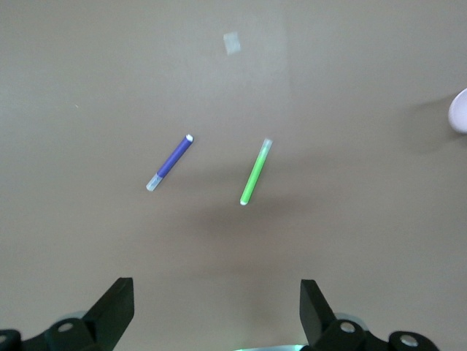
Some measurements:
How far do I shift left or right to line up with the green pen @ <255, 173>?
1.8 in to the right
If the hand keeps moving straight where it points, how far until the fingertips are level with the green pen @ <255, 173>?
around 14.6 in
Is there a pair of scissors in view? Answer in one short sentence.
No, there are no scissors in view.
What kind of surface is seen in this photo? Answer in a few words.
A plain, smooth greyish-beige surface
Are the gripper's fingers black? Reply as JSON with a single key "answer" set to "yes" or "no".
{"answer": "yes"}
